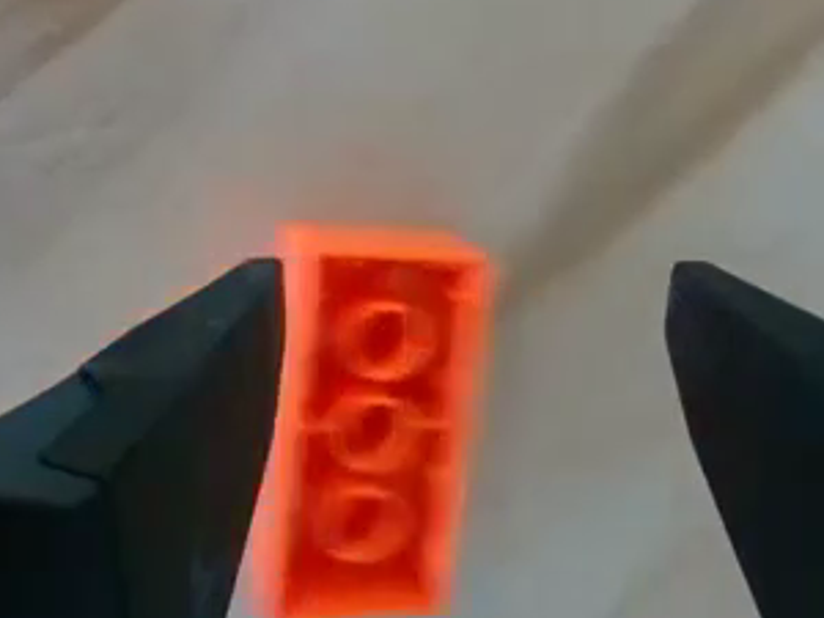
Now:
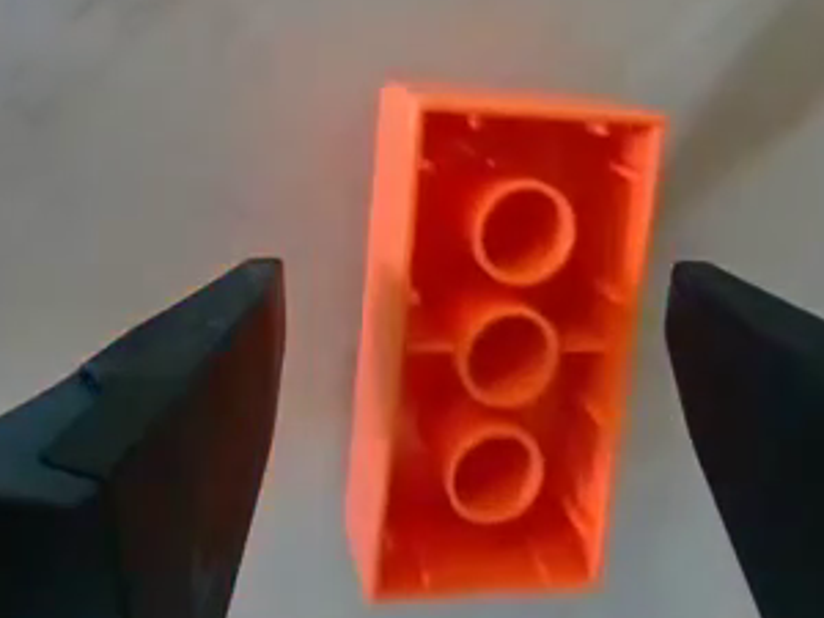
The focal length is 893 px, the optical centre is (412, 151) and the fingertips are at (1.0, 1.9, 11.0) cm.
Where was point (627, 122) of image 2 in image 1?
[459, 262]
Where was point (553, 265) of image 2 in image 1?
[409, 365]
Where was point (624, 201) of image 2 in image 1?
[460, 319]
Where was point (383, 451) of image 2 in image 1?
[281, 509]
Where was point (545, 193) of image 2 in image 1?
[401, 313]
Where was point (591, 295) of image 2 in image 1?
[439, 387]
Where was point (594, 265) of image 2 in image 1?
[440, 364]
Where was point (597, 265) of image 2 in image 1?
[442, 365]
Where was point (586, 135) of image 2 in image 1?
[429, 271]
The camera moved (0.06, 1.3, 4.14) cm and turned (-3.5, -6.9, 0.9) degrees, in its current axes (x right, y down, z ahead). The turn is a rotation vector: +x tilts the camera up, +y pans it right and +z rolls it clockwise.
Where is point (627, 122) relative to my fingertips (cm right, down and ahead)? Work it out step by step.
Same point in image 1: (459, 262)
Lens distortion: small
Corrected for the turn = (459, 262) rotated by (3.5, 6.9, -0.9) degrees = (569, 206)
Disparity in y = 206 − 122 = 84 px
Pixels from centre = 206 − 151 = 55 px
Depth = (focal length × move down − pixels from centre × move ahead) / disparity = (893 × 1.3 − 55 × 4.14) / 84 = (1160.9 − 227.7) / 84 = 933.2 / 84 = 11.1 cm
Right of the camera = (x − centre x) × depth / focal length = (627 − 412) × 11.1 / 893 = 2.7 cm
Down from the camera = (y − centre y) × depth / focal length = (122 − 151) × 11.1 / 893 = -0.4 cm
From the fingertips = (right, down, depth) − fingertips = (2.7, -0.4, 11.1) − (1.0, 1.9, 11.0) = (1.7, -2.3, 0.1) cm
Would closing now pinch that exact spot? no
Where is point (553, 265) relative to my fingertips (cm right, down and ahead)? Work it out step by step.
Same point in image 1: (409, 365)
Lens distortion: small
Corrected for the turn = (409, 365) rotated by (3.5, 6.9, -0.9) degrees = (519, 308)
Disparity in y = 308 − 265 = 43 px
Pixels from centre = 308 − 151 = 157 px
Depth = (focal length × move down − pixels from centre × move ahead) / disparity = (893 × 1.3 − 157 × 4.14) / 43 = (1160.9 − 649.98) / 43 = 510.92 / 43 = 11.9 cm
Right of the camera = (x − centre x) × depth / focal length = (553 − 412) × 11.9 / 893 = 1.9 cm
Down from the camera = (y − centre y) × depth / focal length = (265 − 151) × 11.9 / 893 = 1.5 cm
From the fingertips = (right, down, depth) − fingertips = (1.9, 1.5, 11.9) − (1.0, 1.9, 11.0) = (0.9, -0.4, 0.9) cm
Would closing now pinch that exact spot? maybe
